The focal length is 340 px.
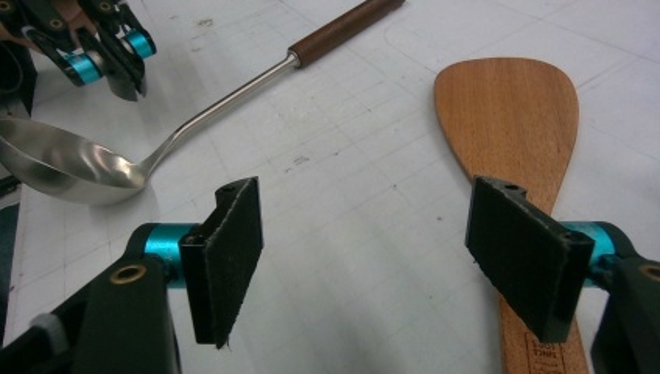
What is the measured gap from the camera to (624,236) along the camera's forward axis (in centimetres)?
7.2

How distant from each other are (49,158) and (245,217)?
168 millimetres

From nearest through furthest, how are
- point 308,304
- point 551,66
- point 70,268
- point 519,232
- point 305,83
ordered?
point 519,232 < point 308,304 < point 70,268 < point 551,66 < point 305,83

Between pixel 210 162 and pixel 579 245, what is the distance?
19.0cm

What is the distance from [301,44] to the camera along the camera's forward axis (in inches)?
9.93

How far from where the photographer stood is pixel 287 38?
0.295 m

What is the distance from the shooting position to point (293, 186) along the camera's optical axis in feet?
0.609

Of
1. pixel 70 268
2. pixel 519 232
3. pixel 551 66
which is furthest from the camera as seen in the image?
pixel 551 66

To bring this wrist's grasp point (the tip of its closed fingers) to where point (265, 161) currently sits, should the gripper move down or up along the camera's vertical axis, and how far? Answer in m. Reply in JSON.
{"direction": "up", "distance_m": 0.021}

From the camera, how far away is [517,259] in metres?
0.077

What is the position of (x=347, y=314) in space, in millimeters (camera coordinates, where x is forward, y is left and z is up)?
(137, -7, -52)

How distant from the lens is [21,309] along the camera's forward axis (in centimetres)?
16.3

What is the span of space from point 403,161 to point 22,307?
8.04 inches

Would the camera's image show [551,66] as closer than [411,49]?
Yes

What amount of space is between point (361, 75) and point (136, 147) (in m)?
0.164

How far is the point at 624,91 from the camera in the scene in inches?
7.50

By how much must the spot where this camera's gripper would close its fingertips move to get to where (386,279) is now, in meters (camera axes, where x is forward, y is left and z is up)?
(0.031, -0.015, -0.033)

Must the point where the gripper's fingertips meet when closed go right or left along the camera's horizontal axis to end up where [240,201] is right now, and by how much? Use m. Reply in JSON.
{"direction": "left", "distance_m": 0.032}

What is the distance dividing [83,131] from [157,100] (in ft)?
0.193

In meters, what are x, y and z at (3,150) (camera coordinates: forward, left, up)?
(0.160, 0.155, 0.017)

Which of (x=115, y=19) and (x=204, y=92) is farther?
(x=204, y=92)

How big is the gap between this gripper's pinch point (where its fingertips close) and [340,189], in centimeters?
6.7

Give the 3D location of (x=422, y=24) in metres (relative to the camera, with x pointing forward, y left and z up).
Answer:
(0.274, -0.075, 0.132)

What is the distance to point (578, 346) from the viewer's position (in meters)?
0.110

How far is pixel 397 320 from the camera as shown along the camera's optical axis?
13.3 cm

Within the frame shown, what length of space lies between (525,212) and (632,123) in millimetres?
158

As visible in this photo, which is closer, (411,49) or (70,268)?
(70,268)
